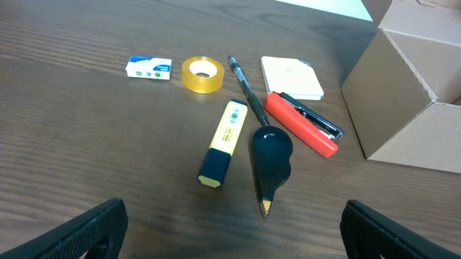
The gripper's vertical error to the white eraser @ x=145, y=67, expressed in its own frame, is 1.4cm up.
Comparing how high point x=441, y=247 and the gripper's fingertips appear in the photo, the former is lower.
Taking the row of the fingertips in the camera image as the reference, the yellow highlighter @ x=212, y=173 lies above it.
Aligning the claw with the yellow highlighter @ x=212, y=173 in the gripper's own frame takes 1.8cm to the left and 5.9cm down.
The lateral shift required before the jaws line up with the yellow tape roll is 3.9cm to the left.
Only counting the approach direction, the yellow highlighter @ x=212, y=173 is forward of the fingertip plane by 10.6cm.
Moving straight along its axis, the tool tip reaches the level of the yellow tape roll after 24.4cm.
